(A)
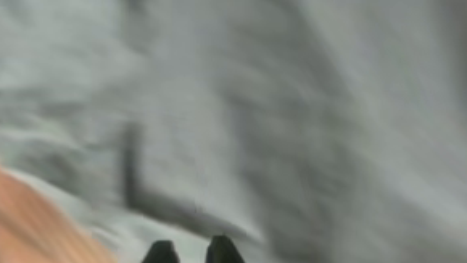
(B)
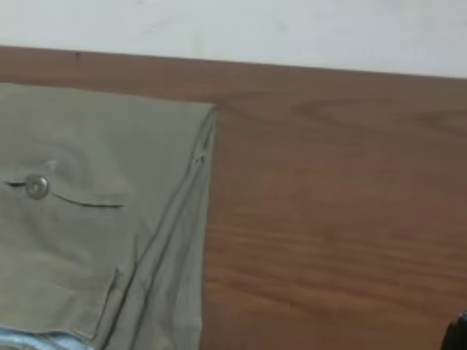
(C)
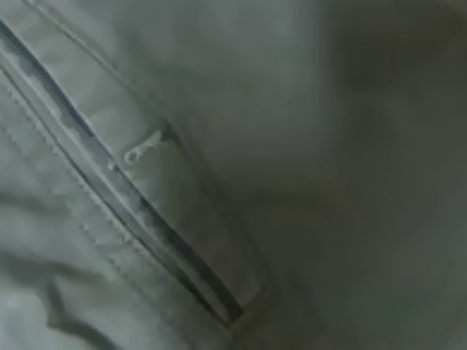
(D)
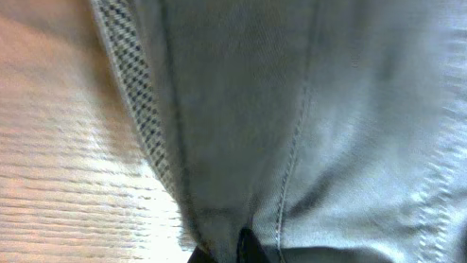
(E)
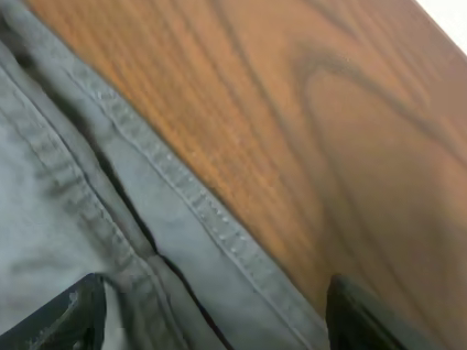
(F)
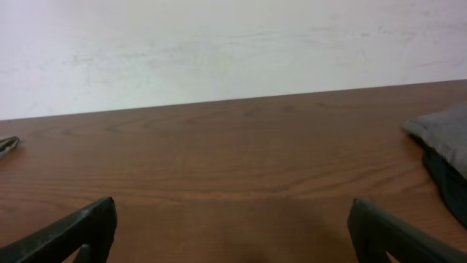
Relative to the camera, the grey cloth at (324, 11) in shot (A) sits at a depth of 15 cm.
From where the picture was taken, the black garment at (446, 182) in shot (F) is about 29 cm away.
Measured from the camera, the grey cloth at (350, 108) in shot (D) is 11 cm away.
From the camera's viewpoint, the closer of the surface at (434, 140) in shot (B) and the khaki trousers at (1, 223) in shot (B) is the khaki trousers at (1, 223) in shot (B).
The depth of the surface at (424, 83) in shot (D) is 11 cm.
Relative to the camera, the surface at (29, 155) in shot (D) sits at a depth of 10 cm.
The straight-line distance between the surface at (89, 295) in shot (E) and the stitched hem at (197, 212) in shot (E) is 6 cm.
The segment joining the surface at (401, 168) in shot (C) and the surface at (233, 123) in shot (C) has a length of 6 cm.
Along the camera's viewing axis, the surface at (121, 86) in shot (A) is 21 cm out.
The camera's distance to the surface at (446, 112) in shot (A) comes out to 13 cm.
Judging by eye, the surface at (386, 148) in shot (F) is 38 cm from the camera.
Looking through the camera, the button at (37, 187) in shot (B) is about 36 cm away.
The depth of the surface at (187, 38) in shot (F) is 54 cm.
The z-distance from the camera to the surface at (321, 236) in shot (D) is 13 cm.
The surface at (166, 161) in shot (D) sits 11 cm from the camera.
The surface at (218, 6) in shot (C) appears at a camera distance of 28 cm.
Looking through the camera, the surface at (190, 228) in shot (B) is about 36 cm away.
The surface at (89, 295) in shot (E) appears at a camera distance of 8 cm.
